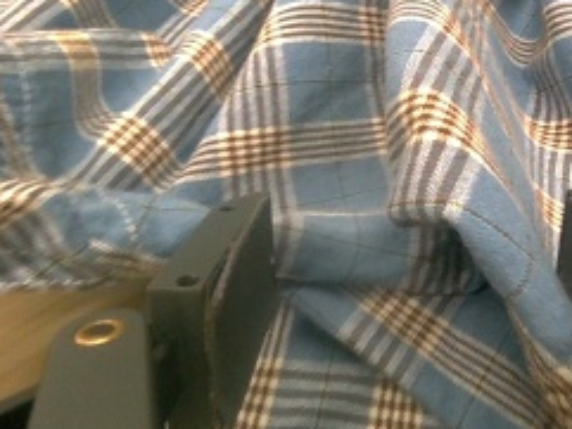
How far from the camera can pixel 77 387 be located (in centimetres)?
6.1

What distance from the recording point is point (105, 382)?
0.061 meters

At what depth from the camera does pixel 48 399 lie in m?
0.060

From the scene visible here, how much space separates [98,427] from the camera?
0.055 meters
